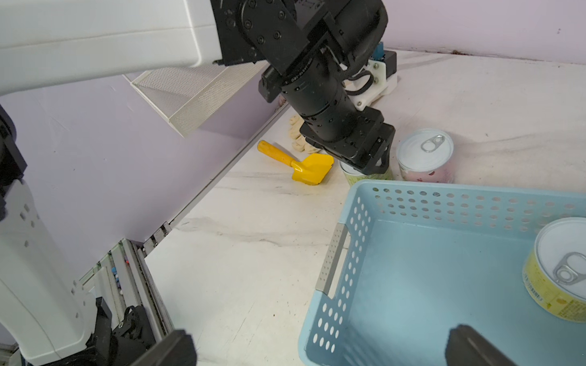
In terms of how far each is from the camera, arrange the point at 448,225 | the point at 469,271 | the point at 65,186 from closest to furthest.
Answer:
the point at 469,271
the point at 448,225
the point at 65,186

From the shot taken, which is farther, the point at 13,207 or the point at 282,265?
the point at 282,265

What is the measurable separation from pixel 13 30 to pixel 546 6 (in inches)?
23.76

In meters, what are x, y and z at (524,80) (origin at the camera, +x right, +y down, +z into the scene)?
(0.387, -0.160, 0.421)

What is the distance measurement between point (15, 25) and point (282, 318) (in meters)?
0.369

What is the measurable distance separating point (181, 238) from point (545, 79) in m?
0.716

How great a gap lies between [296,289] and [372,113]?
0.840 ft

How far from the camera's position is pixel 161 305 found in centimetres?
50.9

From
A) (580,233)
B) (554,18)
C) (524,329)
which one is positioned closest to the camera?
(580,233)

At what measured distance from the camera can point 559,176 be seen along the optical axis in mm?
318

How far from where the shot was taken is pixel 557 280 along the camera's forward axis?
219 mm

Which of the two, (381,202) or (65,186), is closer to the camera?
(381,202)

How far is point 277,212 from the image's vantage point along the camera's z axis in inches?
19.97

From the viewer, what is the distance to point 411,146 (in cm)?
37.7

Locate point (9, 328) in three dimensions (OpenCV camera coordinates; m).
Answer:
(-0.276, 0.134, 0.292)

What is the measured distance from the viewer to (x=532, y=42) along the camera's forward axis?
1.374 feet

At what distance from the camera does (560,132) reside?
347 mm

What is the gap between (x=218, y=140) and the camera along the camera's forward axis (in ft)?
2.350

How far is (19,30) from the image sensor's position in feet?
0.602

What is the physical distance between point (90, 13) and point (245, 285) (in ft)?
1.204

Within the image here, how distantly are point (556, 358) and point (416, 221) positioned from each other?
183 mm

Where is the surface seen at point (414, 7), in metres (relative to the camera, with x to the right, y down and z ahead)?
(0.250, -0.336, 0.540)

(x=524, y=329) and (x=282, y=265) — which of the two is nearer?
(x=524, y=329)
